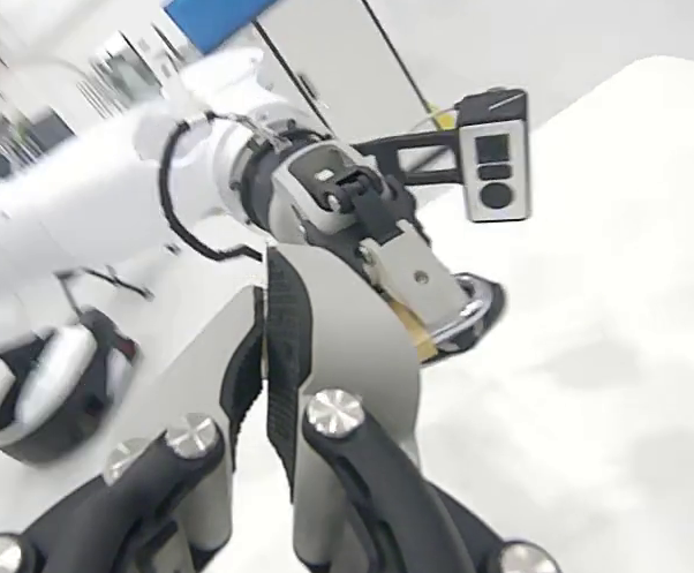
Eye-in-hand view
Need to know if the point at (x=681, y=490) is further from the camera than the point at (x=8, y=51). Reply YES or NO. NO
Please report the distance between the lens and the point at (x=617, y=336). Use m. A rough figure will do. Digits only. 0.39
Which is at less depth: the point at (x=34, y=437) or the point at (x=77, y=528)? point at (x=77, y=528)
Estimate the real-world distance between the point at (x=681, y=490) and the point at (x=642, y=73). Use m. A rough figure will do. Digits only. 0.44
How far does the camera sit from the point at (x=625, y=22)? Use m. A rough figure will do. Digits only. 2.51
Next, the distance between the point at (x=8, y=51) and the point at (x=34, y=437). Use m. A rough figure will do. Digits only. 5.47
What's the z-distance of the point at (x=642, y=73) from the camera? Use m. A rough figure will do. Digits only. 0.59
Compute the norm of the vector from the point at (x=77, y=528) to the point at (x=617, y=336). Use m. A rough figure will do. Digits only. 0.39
